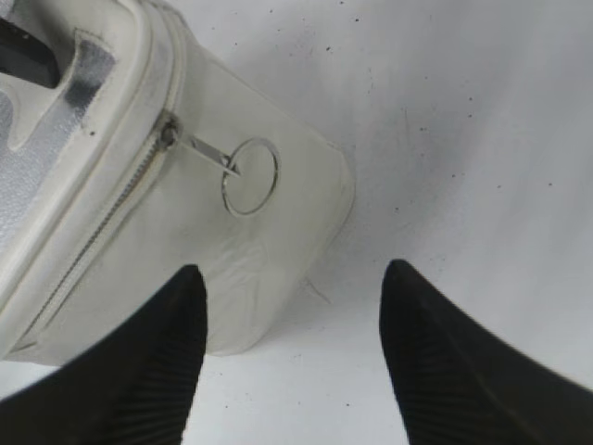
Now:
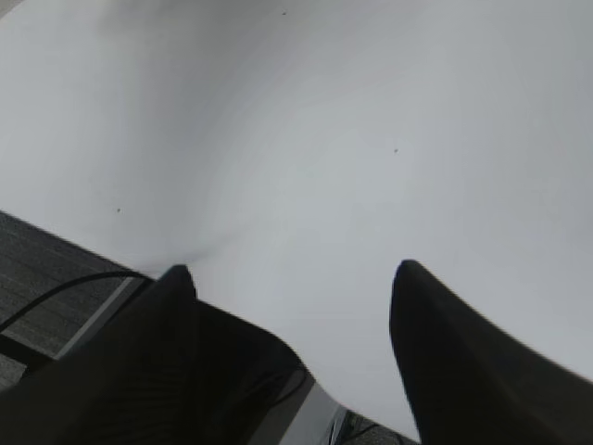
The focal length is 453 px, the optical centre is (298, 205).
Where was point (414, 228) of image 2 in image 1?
out of view
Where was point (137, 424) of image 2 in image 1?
on the gripper
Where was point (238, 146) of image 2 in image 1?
out of view
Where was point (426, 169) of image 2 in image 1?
out of view
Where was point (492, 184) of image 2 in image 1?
out of view
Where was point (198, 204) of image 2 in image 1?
out of view
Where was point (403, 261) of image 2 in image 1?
on the gripper
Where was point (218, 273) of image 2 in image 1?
out of view
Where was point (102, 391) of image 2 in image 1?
on the gripper
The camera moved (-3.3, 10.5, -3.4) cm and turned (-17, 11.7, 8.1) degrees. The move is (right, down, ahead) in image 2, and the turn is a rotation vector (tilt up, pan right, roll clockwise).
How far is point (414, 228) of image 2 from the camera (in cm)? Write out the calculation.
In image 1: out of view, so can't triangulate
Depth ≈ 24.6 cm
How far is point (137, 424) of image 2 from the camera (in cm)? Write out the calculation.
In image 1: it moves with the camera, so can't triangulate
Depth ≈ 8.1 cm
